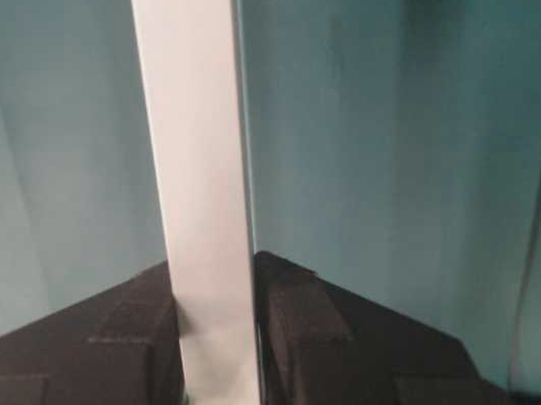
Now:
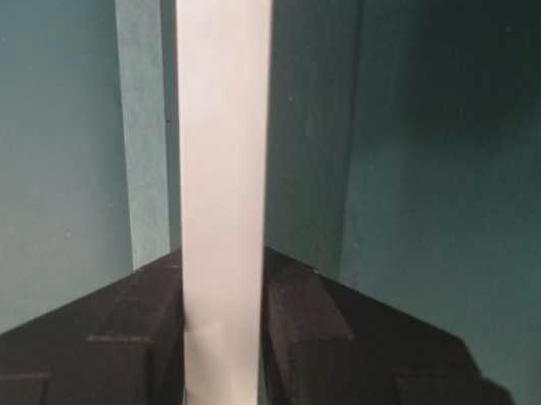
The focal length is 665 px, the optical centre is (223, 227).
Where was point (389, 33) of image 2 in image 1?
out of view
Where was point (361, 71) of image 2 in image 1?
out of view
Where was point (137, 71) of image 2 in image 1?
out of view
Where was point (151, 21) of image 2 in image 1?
out of view
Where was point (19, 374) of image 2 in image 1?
on the gripper
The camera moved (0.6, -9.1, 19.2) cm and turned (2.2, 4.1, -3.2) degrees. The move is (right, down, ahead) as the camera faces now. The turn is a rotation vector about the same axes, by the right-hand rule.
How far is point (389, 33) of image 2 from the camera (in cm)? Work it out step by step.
In image 1: out of view, so can't triangulate
Estimated depth ≈ 17.6 cm
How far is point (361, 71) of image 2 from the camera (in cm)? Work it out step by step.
In image 1: out of view, so can't triangulate
Estimated depth ≈ 18.0 cm
